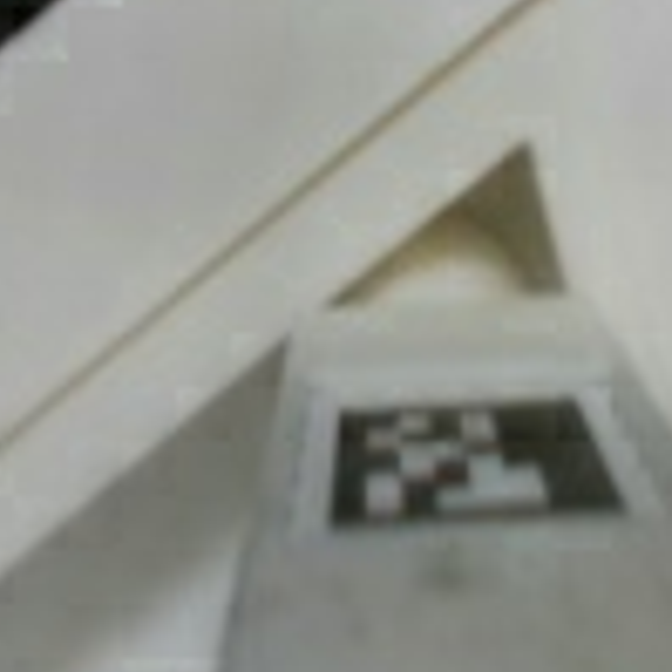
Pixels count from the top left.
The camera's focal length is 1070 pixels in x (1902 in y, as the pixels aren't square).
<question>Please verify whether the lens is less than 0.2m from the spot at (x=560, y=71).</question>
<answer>Yes</answer>
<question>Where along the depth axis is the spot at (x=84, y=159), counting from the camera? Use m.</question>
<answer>0.115</answer>
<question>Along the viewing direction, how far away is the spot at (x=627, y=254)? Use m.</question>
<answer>0.112</answer>
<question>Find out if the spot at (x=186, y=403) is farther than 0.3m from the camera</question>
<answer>No</answer>
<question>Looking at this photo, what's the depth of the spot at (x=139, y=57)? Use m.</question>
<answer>0.113</answer>
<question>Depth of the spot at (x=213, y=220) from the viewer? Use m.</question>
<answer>0.114</answer>
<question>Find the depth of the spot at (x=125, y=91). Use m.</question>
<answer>0.113</answer>
